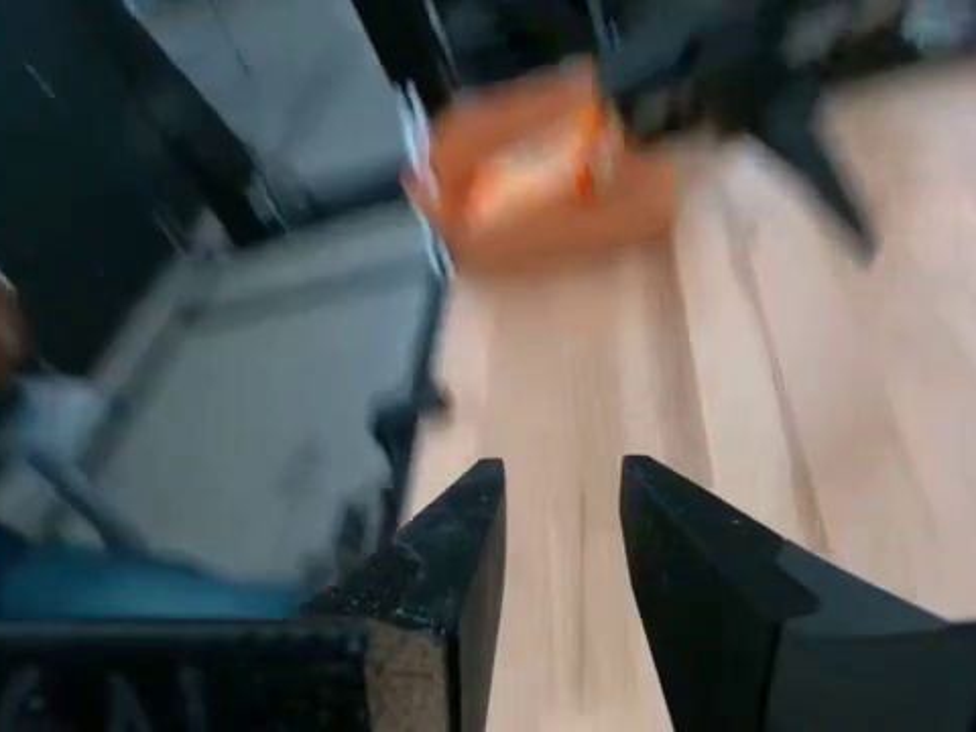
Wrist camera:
Question: How far ahead, along the approach direction, is the orange bin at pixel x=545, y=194 from the gripper fingers? No need to be exact.
Answer: Roughly 407mm

Question: What vertical correction in the tool frame aligns the tool tip with the orange bin? No need to be exact.
Answer: 5mm up

